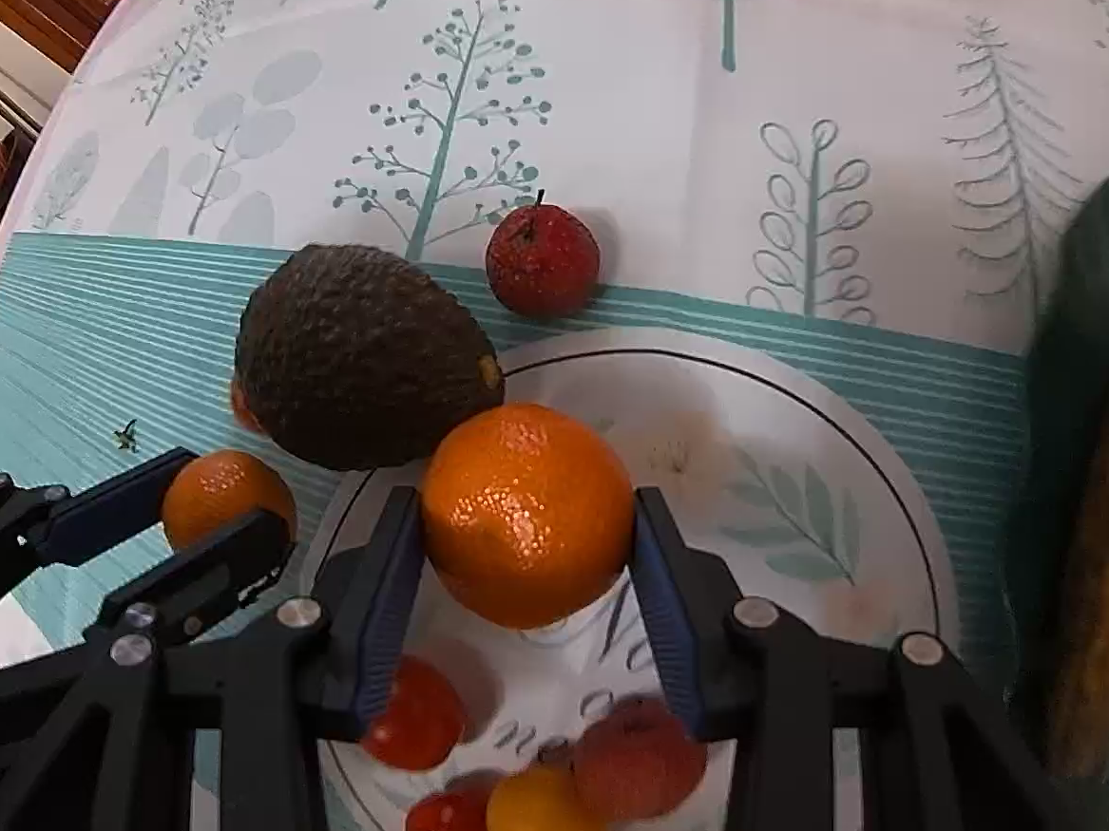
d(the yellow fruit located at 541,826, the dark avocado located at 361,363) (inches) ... 5.0
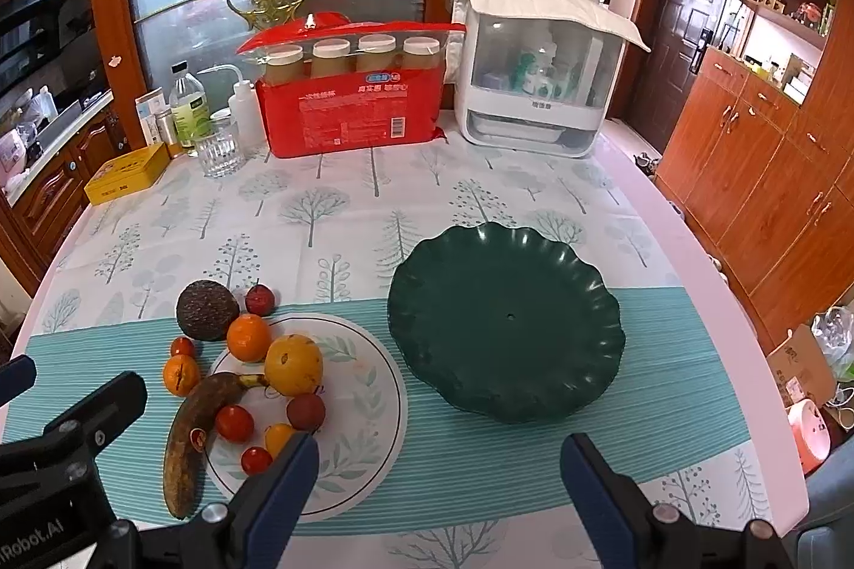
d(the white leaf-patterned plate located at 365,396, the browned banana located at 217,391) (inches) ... 5.4
